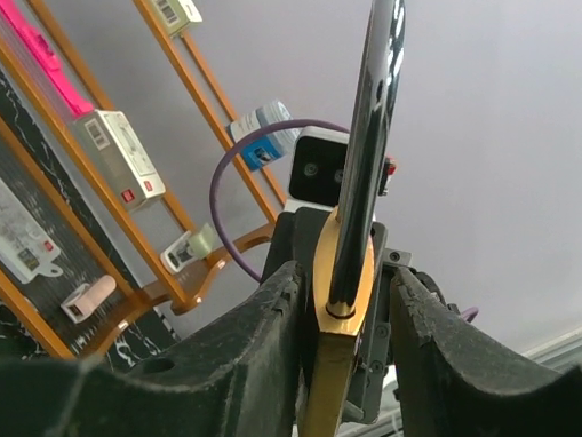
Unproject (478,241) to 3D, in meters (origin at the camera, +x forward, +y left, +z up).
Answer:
(0.794, -0.314, -0.039)

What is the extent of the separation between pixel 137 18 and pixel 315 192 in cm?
60.7

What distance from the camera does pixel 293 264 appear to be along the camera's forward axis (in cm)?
14.0

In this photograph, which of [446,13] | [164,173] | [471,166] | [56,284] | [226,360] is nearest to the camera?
[226,360]

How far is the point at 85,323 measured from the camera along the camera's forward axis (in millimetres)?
642

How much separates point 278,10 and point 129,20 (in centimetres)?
22.8

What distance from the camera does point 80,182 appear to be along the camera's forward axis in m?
0.812

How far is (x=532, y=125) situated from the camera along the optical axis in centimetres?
72.1

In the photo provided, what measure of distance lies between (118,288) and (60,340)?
139mm

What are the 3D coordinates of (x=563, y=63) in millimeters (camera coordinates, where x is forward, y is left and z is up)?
(684, -405, 231)

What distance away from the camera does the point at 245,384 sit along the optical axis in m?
0.067

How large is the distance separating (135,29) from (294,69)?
0.818ft

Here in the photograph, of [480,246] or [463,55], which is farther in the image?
[480,246]

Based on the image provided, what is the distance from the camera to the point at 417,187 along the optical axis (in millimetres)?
777

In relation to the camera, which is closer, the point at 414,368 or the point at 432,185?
the point at 414,368

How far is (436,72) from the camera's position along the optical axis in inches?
28.15

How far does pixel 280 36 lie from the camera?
2.451 ft

